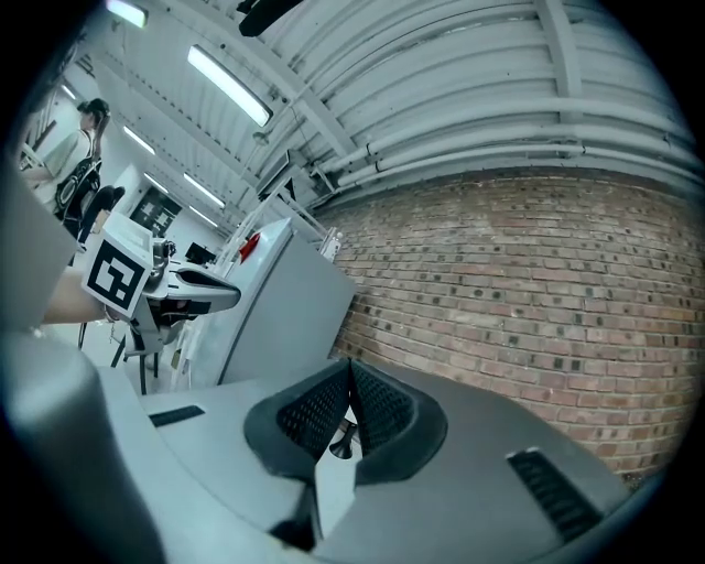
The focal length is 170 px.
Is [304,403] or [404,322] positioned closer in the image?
[304,403]

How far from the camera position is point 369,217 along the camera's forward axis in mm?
1340

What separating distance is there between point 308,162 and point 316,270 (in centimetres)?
171.2

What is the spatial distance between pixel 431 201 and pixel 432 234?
12.20 inches

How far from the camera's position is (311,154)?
169.2 cm

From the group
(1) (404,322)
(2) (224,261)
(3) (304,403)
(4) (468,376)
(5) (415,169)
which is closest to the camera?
(3) (304,403)

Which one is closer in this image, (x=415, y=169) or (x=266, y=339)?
(x=266, y=339)

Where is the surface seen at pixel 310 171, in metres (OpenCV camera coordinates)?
(-0.475, -1.230, 1.663)

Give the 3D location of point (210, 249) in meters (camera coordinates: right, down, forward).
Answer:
(-4.535, -0.970, 4.366)

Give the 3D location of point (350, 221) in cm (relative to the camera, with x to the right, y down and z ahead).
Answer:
(-1.1, -53.1, 148.1)

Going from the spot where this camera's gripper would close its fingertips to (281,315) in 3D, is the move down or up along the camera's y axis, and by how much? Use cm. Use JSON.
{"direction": "down", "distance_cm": 8.9}

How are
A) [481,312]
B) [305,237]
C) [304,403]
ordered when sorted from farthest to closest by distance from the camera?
[305,237] → [481,312] → [304,403]

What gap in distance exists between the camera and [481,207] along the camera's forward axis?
0.758 metres

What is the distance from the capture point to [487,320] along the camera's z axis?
1.777 feet

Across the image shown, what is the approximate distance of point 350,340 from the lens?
882mm

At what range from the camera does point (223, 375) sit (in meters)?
0.456

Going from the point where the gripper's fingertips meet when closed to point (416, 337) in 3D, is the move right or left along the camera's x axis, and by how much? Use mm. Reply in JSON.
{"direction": "right", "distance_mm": 294}

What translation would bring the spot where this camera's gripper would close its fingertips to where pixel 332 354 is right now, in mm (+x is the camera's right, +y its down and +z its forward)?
(-108, 377, 801)

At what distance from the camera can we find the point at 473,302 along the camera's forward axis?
605 mm

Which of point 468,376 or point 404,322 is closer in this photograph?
point 468,376

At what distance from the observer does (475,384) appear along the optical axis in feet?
1.519

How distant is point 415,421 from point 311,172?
82.01 inches

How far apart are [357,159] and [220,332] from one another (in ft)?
4.791

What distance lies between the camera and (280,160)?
1.618 m

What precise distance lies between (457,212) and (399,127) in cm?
98.8

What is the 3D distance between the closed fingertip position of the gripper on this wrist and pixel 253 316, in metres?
0.558

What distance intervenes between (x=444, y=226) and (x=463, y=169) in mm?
580
